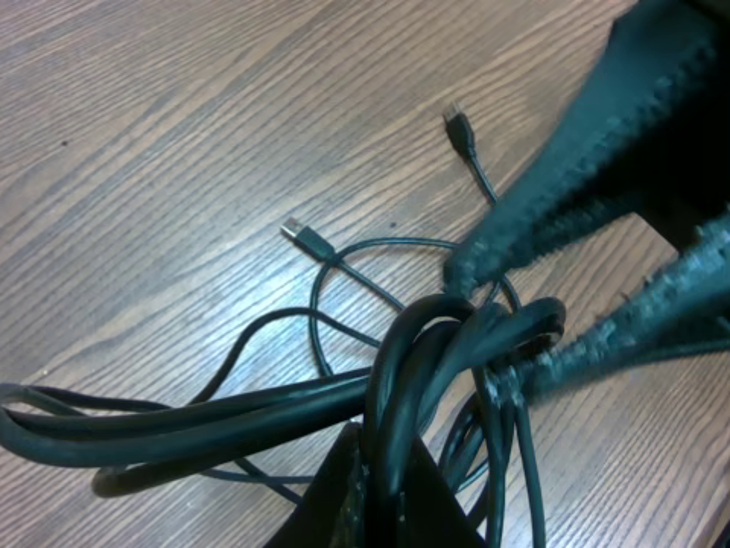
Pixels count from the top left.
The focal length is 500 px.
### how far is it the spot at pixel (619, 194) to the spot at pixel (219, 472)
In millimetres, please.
I'd say 262 mm.

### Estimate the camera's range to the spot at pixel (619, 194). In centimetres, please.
It's about 13.4 cm away.

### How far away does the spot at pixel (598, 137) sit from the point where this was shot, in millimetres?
Roughly 105 mm.

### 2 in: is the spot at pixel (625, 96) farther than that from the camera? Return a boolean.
True

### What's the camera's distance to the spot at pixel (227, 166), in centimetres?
About 35.6 cm.

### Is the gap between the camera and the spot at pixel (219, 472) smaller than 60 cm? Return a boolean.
True

